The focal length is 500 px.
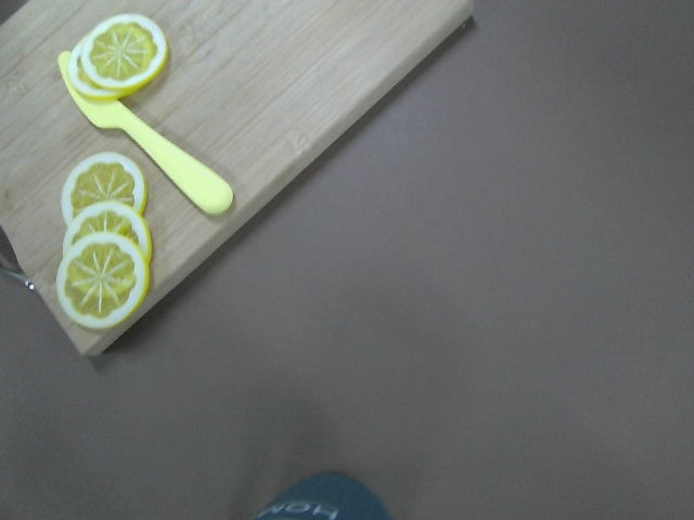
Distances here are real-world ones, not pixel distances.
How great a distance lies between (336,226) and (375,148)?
5.7 cm

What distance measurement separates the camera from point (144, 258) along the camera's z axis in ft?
0.993

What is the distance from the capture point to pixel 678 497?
261 millimetres

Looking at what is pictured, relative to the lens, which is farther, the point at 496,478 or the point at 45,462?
the point at 45,462

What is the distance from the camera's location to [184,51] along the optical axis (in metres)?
0.336

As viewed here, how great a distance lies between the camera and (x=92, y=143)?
33.3 cm

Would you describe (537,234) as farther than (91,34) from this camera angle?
No

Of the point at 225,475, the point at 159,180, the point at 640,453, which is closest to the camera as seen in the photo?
the point at 640,453

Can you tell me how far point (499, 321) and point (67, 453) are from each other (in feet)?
0.911

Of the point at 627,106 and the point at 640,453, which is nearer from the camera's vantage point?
the point at 640,453

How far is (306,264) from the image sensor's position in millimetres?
314

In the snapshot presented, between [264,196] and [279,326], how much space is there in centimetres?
8.2

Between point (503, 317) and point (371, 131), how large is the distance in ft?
0.469

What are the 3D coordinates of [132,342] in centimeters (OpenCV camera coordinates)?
(-13.8, 5.4, 32.1)

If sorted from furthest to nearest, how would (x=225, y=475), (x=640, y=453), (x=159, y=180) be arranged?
(x=159, y=180)
(x=225, y=475)
(x=640, y=453)

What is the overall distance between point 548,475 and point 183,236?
0.251m

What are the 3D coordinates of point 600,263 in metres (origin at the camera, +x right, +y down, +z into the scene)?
(0.145, 0.003, 0.289)

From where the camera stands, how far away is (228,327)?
1.028 feet

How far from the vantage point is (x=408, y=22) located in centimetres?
31.8

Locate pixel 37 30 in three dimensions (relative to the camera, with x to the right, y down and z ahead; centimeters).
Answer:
(-22.3, -16.4, 35.8)

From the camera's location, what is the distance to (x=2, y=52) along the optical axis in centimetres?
35.9

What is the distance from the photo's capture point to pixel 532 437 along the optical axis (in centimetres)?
27.7

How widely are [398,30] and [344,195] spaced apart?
4.32 inches
